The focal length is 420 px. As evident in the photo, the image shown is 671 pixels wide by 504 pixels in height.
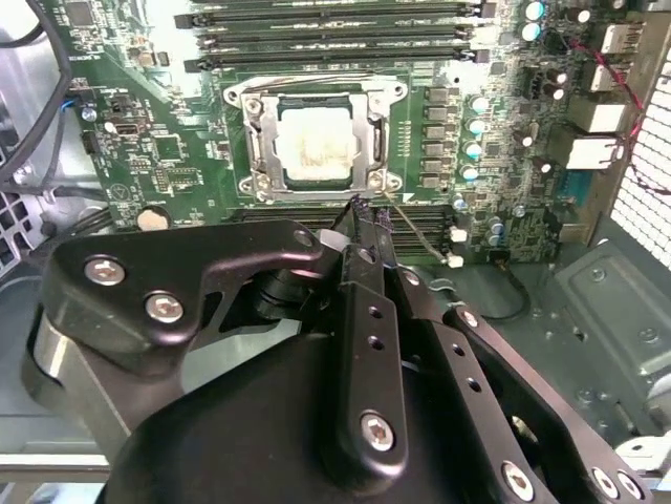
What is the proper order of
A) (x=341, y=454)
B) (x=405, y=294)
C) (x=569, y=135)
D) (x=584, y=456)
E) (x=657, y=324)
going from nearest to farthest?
1. (x=341, y=454)
2. (x=584, y=456)
3. (x=405, y=294)
4. (x=657, y=324)
5. (x=569, y=135)

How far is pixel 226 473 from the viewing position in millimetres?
54

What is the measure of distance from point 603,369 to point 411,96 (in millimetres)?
169

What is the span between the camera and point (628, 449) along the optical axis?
163mm

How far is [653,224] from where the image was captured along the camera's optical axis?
19.6 cm

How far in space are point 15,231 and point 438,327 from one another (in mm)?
299

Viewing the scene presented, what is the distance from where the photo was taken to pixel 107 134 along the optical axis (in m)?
0.251

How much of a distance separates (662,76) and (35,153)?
35.9 centimetres

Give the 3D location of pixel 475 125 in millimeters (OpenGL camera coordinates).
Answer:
(80, 70, -234)

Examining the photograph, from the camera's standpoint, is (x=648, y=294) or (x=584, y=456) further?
(x=648, y=294)

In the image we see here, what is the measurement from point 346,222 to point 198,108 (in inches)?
5.58

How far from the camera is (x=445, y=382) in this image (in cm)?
8.3

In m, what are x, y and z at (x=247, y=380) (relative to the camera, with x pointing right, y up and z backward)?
(-0.014, -0.022, -0.070)

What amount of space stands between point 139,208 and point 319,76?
14.7 centimetres

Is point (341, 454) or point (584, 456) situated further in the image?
point (584, 456)

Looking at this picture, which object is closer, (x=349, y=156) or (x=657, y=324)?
(x=657, y=324)

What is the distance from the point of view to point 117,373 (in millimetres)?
67

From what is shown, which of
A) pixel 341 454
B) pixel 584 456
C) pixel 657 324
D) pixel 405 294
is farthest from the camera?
pixel 657 324

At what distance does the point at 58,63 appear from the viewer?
0.219 m

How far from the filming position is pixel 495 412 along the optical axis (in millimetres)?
78

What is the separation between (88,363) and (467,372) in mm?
70

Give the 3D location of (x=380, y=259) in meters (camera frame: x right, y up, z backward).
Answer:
(0.014, -0.003, -0.128)

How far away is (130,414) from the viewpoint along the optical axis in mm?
62
